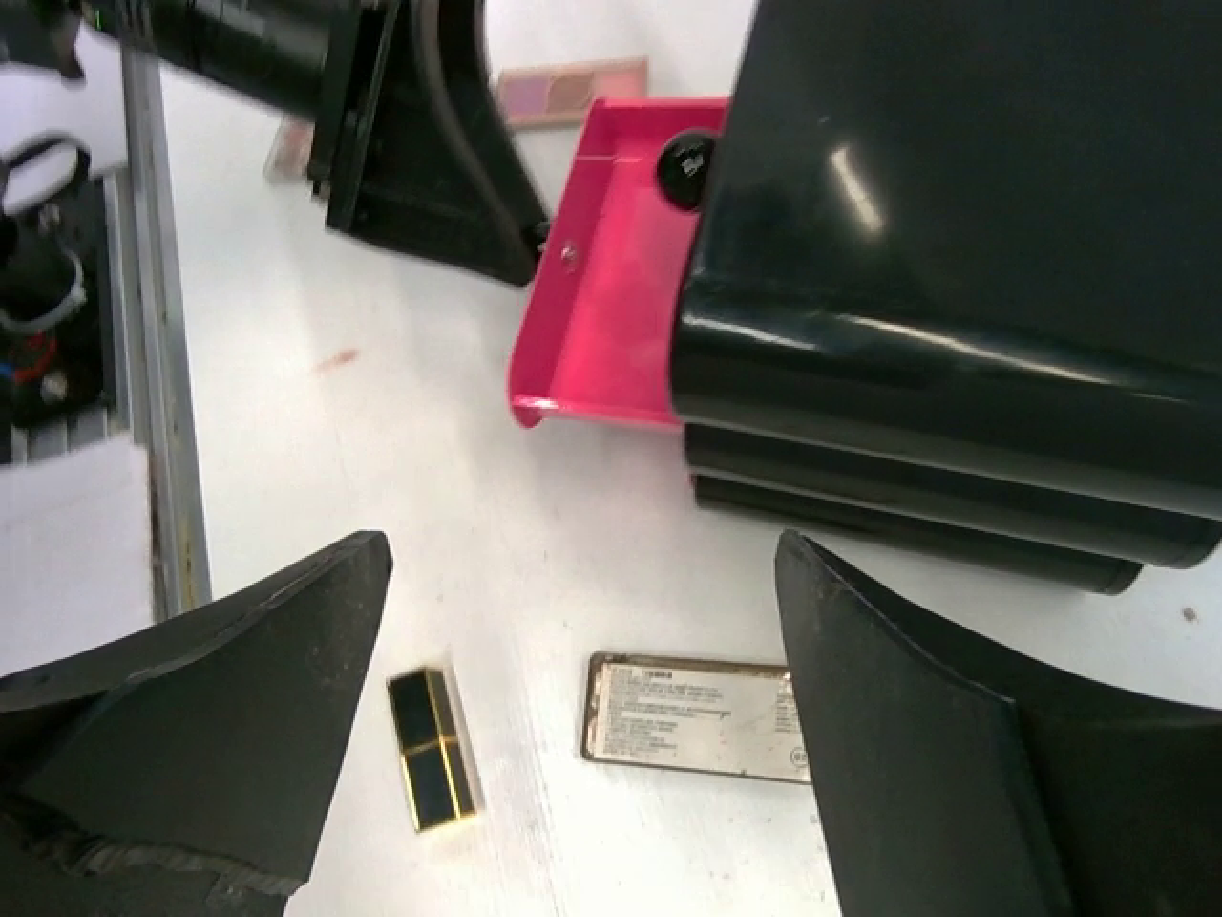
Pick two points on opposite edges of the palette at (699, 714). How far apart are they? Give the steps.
Actual size: about 5.0 cm
Edge pixels: (695, 771), (704, 662)
Size in the image = sqrt((704 - 695)^2 + (771 - 662)^2) = 109 px
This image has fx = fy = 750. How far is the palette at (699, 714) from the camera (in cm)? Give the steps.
Depth = focal length * actual size / size in the image = 750 * 5.0 / 109 = 34.4 cm
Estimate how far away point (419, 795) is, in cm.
35.6
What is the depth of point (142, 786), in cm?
7.3
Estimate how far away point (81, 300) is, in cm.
51.4
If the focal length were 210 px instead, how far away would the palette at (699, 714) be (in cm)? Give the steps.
Depth = focal length * actual size / size in the image = 210 * 5.0 / 109 = 9.6 cm
